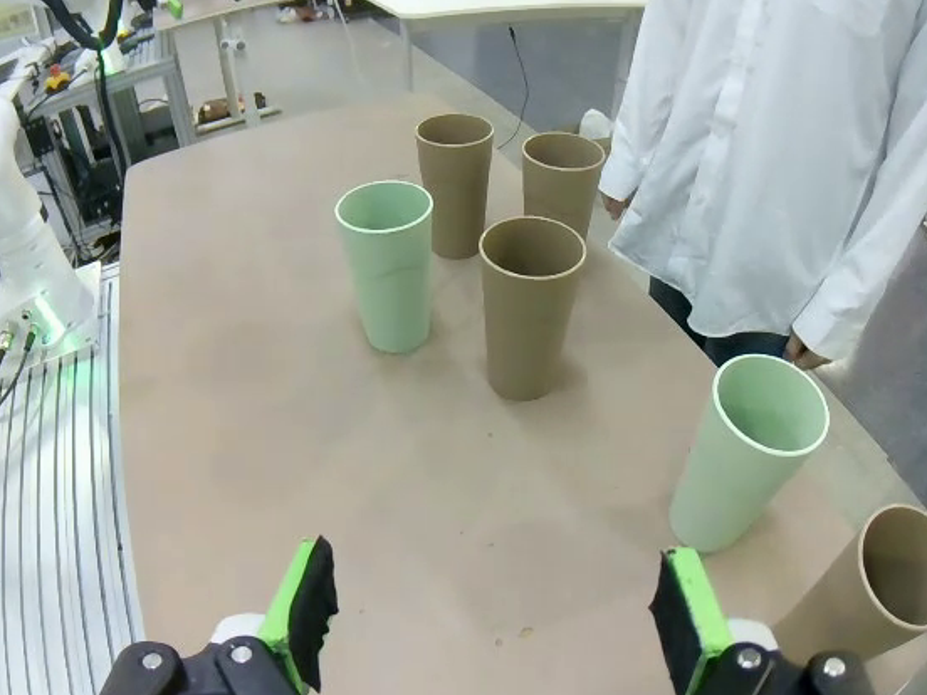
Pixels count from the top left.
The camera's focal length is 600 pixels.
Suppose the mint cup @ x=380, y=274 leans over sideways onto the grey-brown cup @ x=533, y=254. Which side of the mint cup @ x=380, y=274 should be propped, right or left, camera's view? right
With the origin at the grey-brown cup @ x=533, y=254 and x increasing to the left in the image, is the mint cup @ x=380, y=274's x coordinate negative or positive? positive
